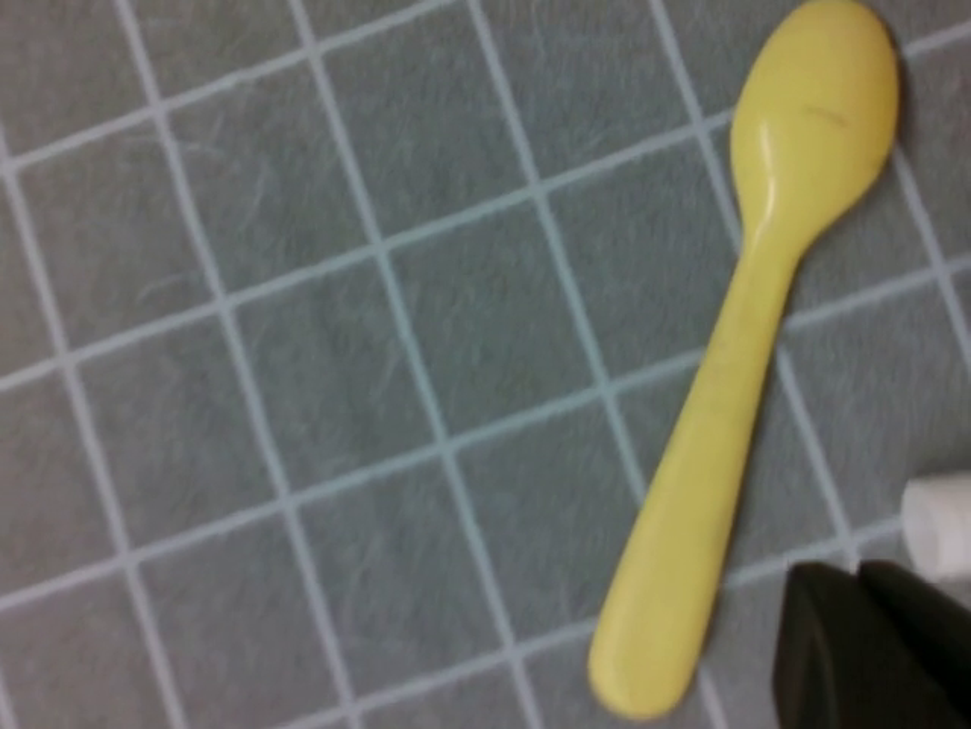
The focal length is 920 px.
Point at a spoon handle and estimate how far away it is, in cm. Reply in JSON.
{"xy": [656, 614], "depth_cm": 21.4}
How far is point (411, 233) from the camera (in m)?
0.227
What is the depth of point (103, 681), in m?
0.227
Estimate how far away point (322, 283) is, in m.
0.227
